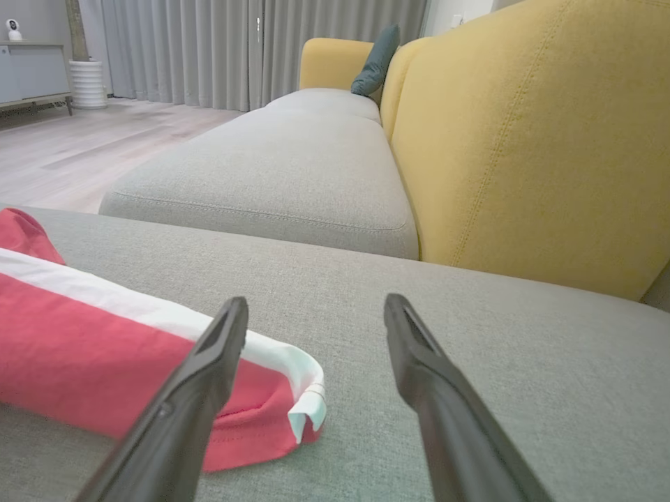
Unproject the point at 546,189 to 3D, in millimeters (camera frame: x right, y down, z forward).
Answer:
(258, -75, 442)

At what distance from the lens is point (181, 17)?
3.220 metres

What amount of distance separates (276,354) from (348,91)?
8.357 ft

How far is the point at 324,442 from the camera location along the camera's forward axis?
0.170m

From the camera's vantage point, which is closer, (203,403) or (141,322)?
(203,403)

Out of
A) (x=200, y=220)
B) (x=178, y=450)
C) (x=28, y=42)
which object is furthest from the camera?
(x=28, y=42)

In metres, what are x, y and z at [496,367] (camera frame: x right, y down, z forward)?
(0.112, 0.081, 0.239)

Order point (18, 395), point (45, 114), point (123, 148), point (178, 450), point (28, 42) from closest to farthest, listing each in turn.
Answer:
point (178, 450), point (18, 395), point (123, 148), point (28, 42), point (45, 114)

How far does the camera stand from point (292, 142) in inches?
32.31

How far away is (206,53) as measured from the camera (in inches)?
132.16

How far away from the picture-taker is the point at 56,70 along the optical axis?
2.442 meters

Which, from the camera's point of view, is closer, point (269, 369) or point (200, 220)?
point (269, 369)

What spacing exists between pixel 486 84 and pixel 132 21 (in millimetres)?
3976

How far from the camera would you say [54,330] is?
5.72 inches

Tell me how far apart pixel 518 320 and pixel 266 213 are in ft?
1.260

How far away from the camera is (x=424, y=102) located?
2.821ft

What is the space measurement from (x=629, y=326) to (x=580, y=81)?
0.262m

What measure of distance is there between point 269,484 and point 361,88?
235.8cm

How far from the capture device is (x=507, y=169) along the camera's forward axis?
44.6 centimetres

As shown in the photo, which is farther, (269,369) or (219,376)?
(269,369)

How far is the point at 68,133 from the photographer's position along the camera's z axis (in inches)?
83.69

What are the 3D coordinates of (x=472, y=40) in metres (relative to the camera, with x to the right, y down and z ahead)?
(0.222, -0.343, 0.595)

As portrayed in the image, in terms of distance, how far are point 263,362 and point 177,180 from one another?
0.504 m
